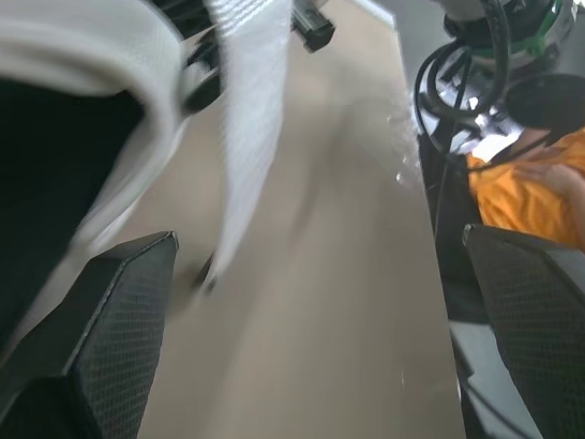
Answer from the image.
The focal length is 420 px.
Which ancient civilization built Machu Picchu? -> The Inca built Machu Picchu.
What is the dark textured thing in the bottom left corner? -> It is most likely one of the gripper's fingers.
what is the distance from camera to point (357, 155) minus the distance to point (34, 67)
Give it in centimetres. -> That's about 20.3 centimetres.
Camera distance of point (123, 255)? Give it in centimetres. -> Roughly 7.7 centimetres.
Of the point at (255, 108) and point (583, 19), which one is farther from the camera? -> Point (583, 19), it's more distant.
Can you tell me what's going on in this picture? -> A blurry close view shows two dark textured gripper fingers over a tan surface, with a white strip of material at the left and black cables and something bright orange at the right.
How far away does point (304, 161) sit from the point where this was shot? Give it in centimetres. -> Approximately 25.7 centimetres.
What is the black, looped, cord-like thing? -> It looks like a bundle of coiled cable.
